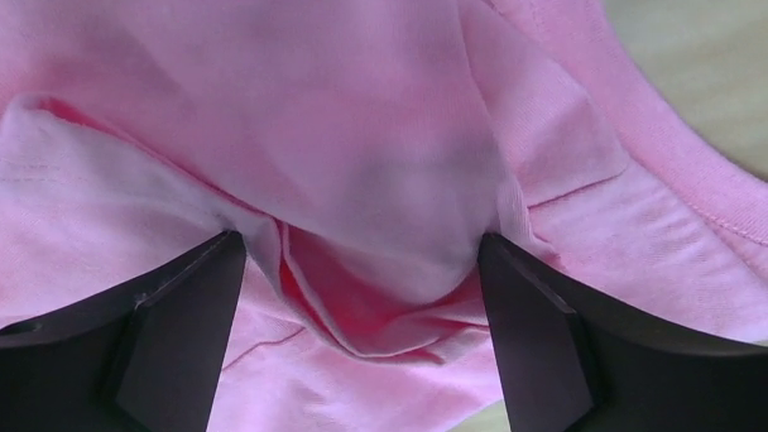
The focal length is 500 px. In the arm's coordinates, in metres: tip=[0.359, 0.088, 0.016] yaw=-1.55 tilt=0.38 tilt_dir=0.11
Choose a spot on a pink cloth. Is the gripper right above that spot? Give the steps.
Pink cloth: pixel (359, 76)
Going straight down, the gripper lands at: (356, 243)
Offset right in the image: about 0.001 m
Offset up in the image: about 0.052 m
Image right, in the arm's axes = (cos(yaw), sin(yaw)) = (cos(-1.55), sin(-1.55)) = (0.021, -1.000)
Image up, in the arm's axes = (-sin(yaw), cos(yaw)) = (1.000, 0.021)
Move = offset right * image right + offset up * image up = 0.001 * (0.021, -1.000) + 0.052 * (1.000, 0.021) = (0.052, 0.000) m
Goal = tip + move = (0.359, 0.088) + (0.052, 0.000) = (0.411, 0.088) m
Length of the move = sqrt(0.052^2 + 0.000^2) = 0.052 m
Lined up (within 0.02 m)? 0.052 >= 0.02, so no
